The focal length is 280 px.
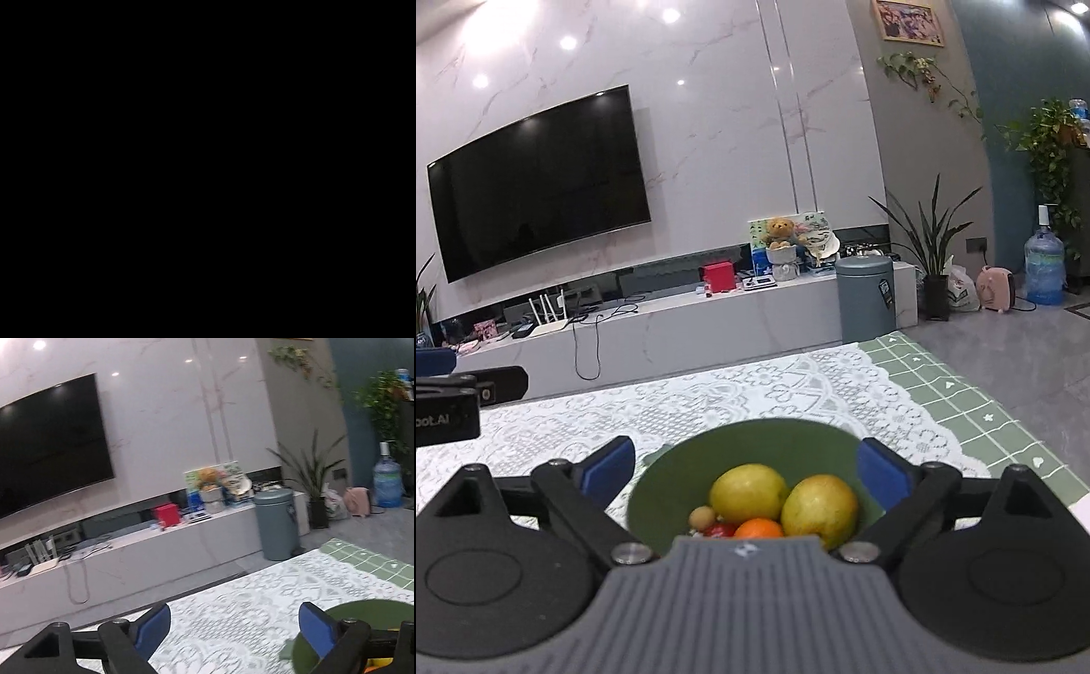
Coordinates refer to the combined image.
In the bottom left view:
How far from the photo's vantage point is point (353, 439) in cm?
225.3

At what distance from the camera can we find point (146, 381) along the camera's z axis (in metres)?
1.72

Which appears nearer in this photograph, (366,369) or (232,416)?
(232,416)

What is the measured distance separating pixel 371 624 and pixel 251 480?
1783 mm

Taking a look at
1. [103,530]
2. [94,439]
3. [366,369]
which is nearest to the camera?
[94,439]

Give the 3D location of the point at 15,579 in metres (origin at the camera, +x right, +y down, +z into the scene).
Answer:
(-1.234, 0.413, 1.422)

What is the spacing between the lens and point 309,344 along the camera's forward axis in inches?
80.36

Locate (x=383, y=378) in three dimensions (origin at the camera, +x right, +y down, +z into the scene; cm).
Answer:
(165.6, -131.5, 210.7)

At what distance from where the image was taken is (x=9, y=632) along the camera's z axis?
1.35 meters

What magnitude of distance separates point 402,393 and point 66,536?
3.17 m

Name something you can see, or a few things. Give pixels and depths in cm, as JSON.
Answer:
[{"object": "bowl", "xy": [375, 609], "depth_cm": 30.2}]

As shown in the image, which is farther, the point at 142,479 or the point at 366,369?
the point at 366,369

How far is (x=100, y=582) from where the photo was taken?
1.53 m

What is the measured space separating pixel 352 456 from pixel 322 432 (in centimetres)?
40.2

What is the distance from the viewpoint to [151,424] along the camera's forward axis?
1.77m

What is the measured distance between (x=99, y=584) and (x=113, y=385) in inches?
49.79

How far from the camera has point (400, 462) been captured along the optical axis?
216.1 centimetres

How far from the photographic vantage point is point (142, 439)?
5.797 ft
